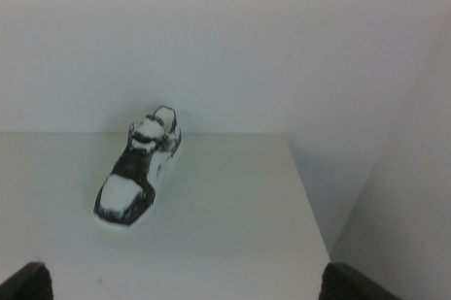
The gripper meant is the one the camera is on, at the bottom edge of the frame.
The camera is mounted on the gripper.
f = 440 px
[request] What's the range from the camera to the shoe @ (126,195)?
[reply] About 451 mm.
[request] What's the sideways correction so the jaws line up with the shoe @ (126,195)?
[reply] Left 46 mm.
